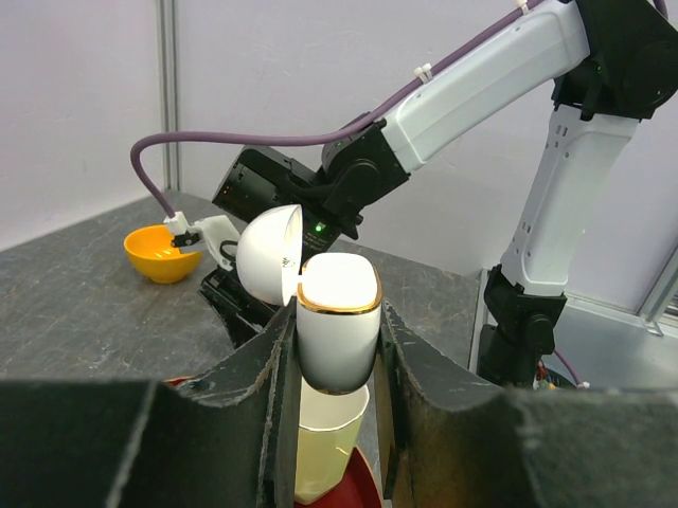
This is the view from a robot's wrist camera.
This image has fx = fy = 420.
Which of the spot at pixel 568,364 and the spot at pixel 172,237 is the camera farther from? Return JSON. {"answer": "spot at pixel 172,237"}
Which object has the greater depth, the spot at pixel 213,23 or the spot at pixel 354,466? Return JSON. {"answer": "spot at pixel 213,23"}
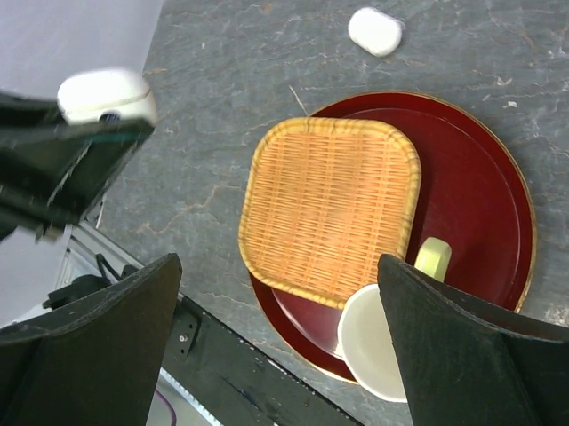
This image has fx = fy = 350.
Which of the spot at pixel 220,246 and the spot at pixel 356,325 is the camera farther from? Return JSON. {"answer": "spot at pixel 220,246"}
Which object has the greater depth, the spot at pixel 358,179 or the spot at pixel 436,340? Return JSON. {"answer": "spot at pixel 358,179"}
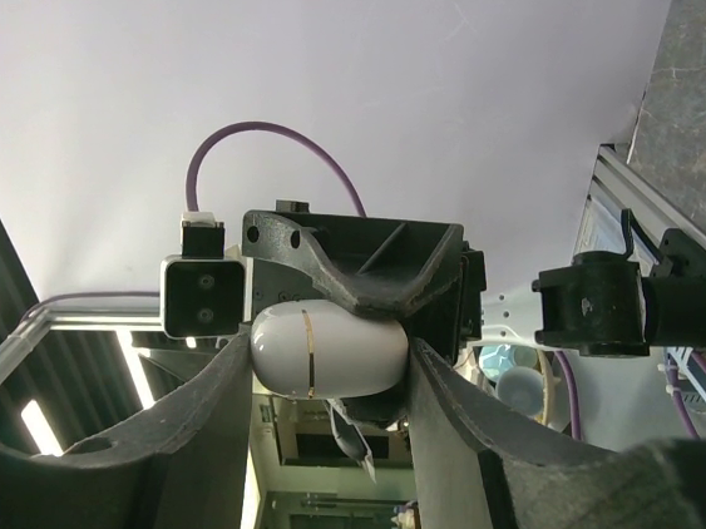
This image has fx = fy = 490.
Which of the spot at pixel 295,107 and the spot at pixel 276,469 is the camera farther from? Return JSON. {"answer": "spot at pixel 276,469"}
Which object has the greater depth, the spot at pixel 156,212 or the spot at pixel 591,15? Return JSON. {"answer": "spot at pixel 156,212"}
